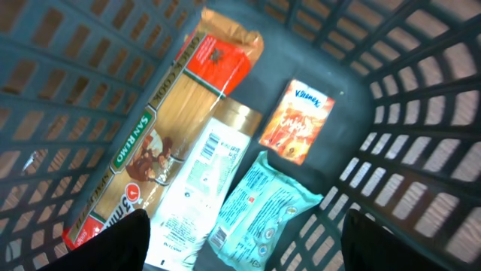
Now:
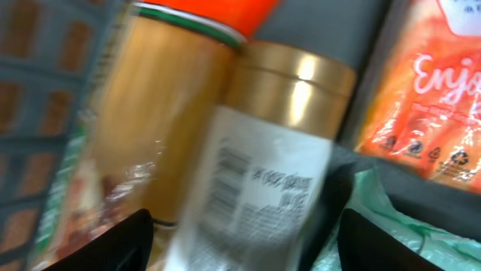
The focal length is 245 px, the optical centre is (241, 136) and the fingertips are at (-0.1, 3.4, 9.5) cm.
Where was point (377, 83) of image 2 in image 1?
[270, 120]
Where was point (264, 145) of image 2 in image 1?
[226, 134]
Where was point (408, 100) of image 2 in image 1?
[277, 127]
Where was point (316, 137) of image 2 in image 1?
[245, 135]
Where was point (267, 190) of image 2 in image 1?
[224, 150]
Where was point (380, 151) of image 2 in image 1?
[266, 143]
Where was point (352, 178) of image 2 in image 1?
[258, 153]
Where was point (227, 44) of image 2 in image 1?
[219, 96]
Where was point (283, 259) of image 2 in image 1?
[226, 175]
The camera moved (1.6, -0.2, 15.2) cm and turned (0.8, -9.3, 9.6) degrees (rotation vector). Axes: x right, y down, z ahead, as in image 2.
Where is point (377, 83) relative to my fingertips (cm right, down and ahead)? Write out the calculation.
Match in image 1: (270, 120)
Lens distortion: small
Corrected for the turn = (270, 120) rotated by (-0.8, 9.3, -9.6) degrees = (308, 115)
Disparity in x = 308 - 377 = -69 px
Pixels from centre = 308 - 241 = 67 px
Depth = (focal length · move right - pixels from centre · move ahead) / disparity = (245 · 1.6 - 67 · 15.2) / (-69) = (392 - 1018.4) / (-69) = -626.4 / (-69) = 9.1 cm
Right of the camera = (x - centre x) · depth / focal length = (377 - 241) · 9.1 / 245 = 5.1 cm
Down from the camera = (y - centre y) · depth / focal length = (83 - 136) · 9.1 / 245 = -2.0 cm
Offset = (right, down, depth) - fingertips = (5.1, -2.0, 9.1) - (-0.1, 3.4, 9.5) = (5.2, -5.4, -0.4) cm
Between the fingers? no
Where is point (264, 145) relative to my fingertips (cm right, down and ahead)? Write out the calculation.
Match in image 1: (226, 134)
Lens distortion: small
Corrected for the turn = (226, 134) rotated by (-0.8, 9.3, -9.6) degrees = (266, 137)
Disparity in y = 137 - 145 = -8 px, too small to triangulate
Depth by eye ≈ 7.9 cm
Right of the camera = (x - centre x) · depth / focal length = (264 - 241) · 7.9 / 245 = 0.7 cm
Down from the camera = (y - centre y) · depth / focal length = (145 - 136) · 7.9 / 245 = 0.3 cm
Offset = (right, down, depth) - fingertips = (0.7, 0.3, 7.9) - (-0.1, 3.4, 9.5) = (0.8, -3.1, -1.6) cm
Between the fingers? no
